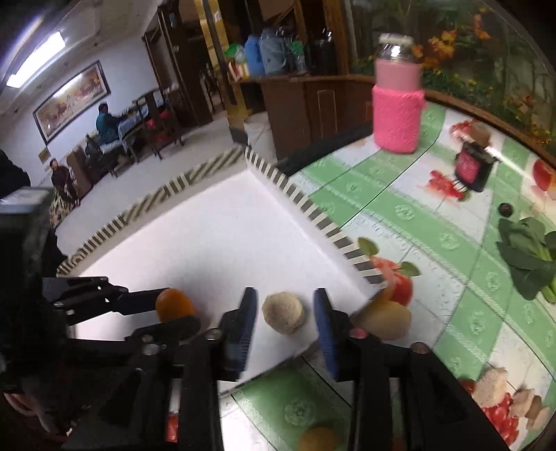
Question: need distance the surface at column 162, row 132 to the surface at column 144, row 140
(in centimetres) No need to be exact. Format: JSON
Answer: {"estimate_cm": 72}

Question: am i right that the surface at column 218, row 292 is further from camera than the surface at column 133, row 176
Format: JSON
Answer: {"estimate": false}

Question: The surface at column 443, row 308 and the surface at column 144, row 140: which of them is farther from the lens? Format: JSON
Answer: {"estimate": "surface at column 144, row 140"}

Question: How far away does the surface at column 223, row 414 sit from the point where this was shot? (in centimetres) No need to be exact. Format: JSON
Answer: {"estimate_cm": 11}

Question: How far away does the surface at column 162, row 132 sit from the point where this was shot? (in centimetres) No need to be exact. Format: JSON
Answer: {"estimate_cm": 245}

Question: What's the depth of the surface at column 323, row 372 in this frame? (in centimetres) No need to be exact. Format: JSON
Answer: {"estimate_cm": 13}

